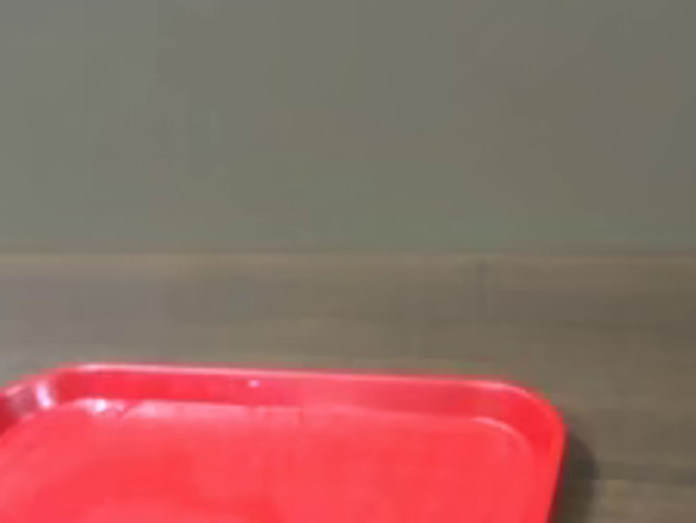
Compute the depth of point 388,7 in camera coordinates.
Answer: roughly 60 cm
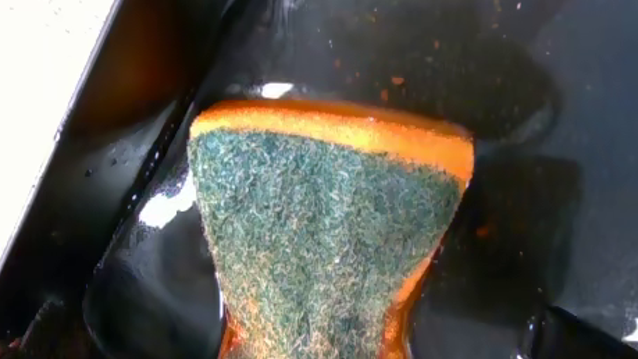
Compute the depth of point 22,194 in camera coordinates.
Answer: roughly 14 cm
